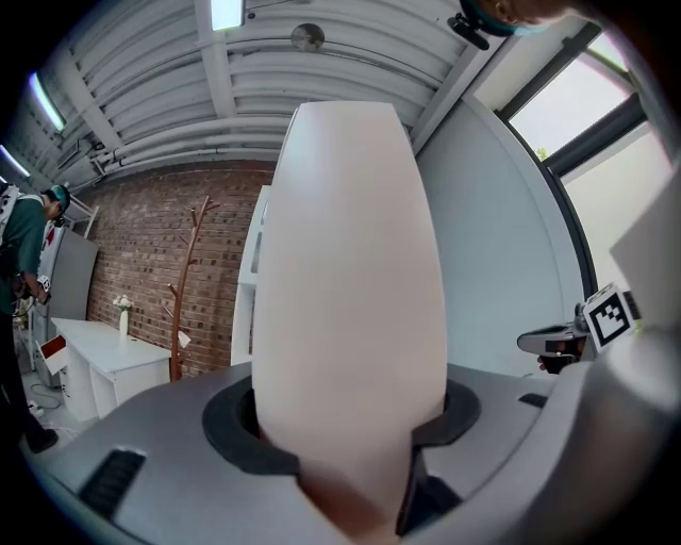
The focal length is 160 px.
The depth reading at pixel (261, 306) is 6.5 centimetres.
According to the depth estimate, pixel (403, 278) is 7.0 centimetres from the camera.
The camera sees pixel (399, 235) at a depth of 7.4 centimetres.
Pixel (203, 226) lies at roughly 106.4 centimetres from the camera.
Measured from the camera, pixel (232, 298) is 100.8 centimetres away.
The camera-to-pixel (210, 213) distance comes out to 109.9 centimetres.
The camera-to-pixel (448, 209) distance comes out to 105.9 centimetres.
